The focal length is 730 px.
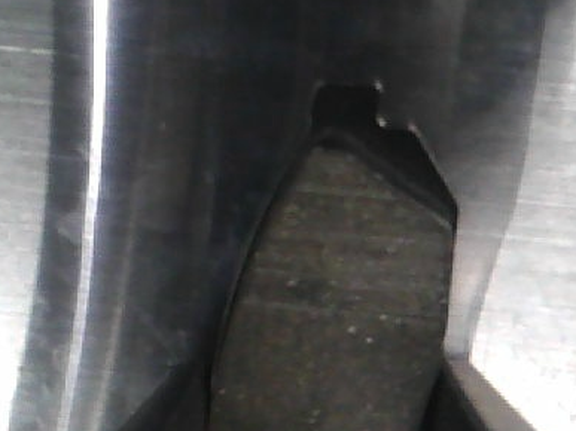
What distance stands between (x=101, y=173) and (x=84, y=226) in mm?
10

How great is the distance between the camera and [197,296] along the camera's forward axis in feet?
0.416

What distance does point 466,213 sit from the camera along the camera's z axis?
0.383 feet

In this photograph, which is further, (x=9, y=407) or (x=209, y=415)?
(x=9, y=407)

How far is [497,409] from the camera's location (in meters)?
0.097

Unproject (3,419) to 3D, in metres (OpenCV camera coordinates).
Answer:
(-0.052, 0.037, 0.137)

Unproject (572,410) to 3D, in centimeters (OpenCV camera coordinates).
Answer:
(5.0, 3.5, 12.8)

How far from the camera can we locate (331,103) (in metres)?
0.117

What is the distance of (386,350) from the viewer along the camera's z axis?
0.109 metres

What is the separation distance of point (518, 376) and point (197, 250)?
61mm

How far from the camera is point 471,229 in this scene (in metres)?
0.117

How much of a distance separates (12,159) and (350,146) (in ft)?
0.182

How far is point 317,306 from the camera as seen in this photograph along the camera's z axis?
10.8 cm

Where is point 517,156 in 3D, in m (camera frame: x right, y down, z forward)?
(0.036, -0.009, 0.116)

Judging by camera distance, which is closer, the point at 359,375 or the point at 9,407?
the point at 359,375

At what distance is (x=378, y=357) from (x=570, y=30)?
58 millimetres

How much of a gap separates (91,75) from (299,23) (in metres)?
0.033

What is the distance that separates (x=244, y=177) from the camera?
0.118m

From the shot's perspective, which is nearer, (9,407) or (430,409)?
(430,409)

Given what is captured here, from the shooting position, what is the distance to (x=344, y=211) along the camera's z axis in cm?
10.7
